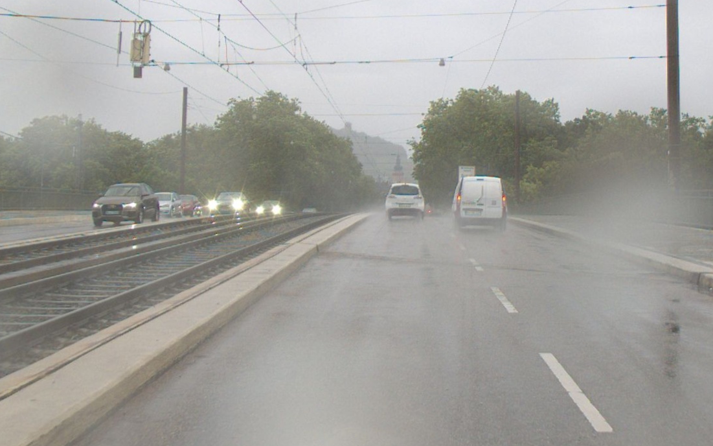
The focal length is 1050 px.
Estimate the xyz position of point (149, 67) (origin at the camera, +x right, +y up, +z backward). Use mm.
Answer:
(-7556, 5423, -38785)

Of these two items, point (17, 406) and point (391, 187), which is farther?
point (391, 187)

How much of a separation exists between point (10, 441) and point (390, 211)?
41836 mm

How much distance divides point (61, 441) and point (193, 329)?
3754mm

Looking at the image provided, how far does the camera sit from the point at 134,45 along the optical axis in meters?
38.9

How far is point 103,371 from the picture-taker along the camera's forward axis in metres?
7.68

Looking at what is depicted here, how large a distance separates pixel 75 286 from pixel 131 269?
2720mm

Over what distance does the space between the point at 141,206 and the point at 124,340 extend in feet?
110

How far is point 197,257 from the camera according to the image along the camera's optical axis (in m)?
21.2

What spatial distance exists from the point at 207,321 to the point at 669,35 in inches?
1206

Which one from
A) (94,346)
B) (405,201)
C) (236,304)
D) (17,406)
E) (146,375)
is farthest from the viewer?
(405,201)

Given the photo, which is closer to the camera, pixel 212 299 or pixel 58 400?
pixel 58 400

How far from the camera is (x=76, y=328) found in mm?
10554

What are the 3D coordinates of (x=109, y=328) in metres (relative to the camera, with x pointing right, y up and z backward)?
(-2.43, -0.99, -10.62)

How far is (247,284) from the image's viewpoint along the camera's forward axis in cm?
1402

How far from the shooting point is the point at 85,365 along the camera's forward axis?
7961 mm

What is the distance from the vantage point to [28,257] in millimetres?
21389

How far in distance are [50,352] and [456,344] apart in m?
3.63

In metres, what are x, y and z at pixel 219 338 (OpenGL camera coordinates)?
(-1.34, -1.08, -10.51)

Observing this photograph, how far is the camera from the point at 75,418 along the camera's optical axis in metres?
6.32

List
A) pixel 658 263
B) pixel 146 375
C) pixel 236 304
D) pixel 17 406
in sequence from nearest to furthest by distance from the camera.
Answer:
pixel 17 406 < pixel 146 375 < pixel 236 304 < pixel 658 263

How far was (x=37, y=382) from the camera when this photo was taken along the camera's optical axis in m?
7.35
